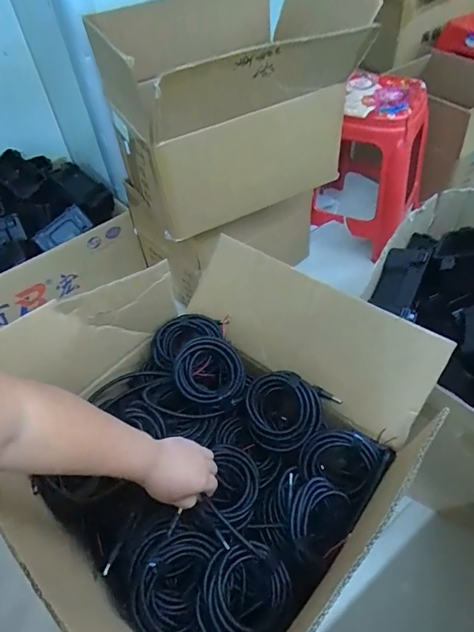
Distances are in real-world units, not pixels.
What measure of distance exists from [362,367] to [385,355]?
0.040 m

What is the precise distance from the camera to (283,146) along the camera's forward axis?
3.331ft

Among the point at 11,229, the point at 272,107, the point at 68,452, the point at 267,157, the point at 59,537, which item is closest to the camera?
the point at 68,452

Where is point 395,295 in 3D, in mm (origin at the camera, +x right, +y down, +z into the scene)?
(283, -36, 783)

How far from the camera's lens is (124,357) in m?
0.791

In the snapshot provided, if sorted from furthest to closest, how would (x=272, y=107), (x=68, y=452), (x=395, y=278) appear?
(x=272, y=107)
(x=395, y=278)
(x=68, y=452)

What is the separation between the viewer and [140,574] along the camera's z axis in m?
0.538

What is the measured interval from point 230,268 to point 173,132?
0.956 ft

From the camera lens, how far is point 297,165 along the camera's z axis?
3.535ft

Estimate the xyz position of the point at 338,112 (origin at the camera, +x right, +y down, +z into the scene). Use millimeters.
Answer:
(224, -447, 959)

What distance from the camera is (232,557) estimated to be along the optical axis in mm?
551

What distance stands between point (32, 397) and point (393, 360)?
487 mm

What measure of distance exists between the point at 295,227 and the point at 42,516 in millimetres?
1041

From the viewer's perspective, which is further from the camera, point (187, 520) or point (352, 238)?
point (352, 238)

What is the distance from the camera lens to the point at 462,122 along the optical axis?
131.4 cm

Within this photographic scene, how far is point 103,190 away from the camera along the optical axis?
138.4cm

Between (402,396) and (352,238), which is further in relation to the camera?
(352,238)

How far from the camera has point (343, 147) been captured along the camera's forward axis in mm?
1546

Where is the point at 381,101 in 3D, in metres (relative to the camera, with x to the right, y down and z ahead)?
(0.387, -0.575, 1.173)

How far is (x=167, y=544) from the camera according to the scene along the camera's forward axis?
1.820 ft

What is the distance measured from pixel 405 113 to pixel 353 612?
46.37 inches

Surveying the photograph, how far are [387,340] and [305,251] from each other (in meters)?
0.890
